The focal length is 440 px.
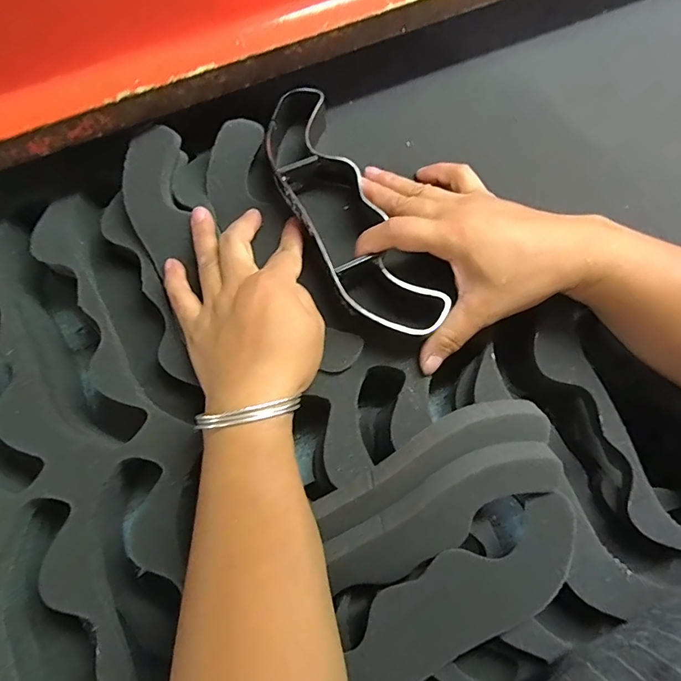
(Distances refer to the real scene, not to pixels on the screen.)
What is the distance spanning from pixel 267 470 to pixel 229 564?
49 millimetres

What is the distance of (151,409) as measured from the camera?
12.17 inches

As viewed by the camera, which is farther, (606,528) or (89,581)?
(606,528)

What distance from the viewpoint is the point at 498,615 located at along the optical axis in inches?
10.65

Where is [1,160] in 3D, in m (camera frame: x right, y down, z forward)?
(-0.225, -0.119, 0.294)

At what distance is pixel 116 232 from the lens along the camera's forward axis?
343 mm

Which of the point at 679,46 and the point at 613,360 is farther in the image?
the point at 679,46

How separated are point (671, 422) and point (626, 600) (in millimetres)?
134

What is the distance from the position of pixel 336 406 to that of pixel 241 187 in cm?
18.7

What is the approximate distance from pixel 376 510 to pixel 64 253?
0.296 meters

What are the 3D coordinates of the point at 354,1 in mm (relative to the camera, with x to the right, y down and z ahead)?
(9, -236, 308)

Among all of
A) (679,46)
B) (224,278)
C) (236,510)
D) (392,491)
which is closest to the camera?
(236,510)

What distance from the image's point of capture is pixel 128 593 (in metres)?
0.307

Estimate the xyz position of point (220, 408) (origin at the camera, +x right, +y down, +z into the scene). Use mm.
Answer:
(-69, 39, 255)

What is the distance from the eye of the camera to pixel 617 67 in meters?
0.381

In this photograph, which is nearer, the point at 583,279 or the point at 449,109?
the point at 583,279

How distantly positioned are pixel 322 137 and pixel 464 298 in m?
0.184

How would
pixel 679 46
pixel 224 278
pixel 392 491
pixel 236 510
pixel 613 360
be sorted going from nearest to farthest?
pixel 236 510 → pixel 392 491 → pixel 224 278 → pixel 613 360 → pixel 679 46

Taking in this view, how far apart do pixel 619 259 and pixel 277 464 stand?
9.25 inches

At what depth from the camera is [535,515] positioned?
0.271 meters

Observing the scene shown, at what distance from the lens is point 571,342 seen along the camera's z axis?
1.046 ft

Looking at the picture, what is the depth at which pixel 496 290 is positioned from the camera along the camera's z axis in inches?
11.01

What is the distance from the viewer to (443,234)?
280 millimetres
